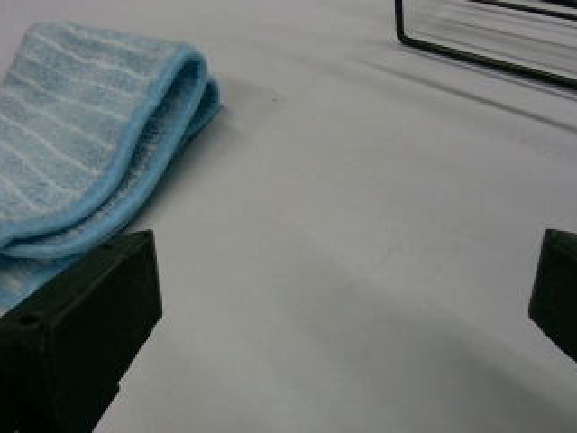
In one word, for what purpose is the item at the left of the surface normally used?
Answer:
Cleaning
How far is the spot at column 276, row 264 from me, looking through this camera? (in inches) Round it. Answer in JSON.
Answer:
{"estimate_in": 6}
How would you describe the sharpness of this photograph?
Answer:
Slightly soft and grainy
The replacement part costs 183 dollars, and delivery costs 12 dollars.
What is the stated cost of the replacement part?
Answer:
183 dollars
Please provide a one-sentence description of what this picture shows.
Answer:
A folded light blue cloth with pale stripes lies on a pale surface, with part of a black wire object at the upper right and dark gripper fingers at the lower edges.
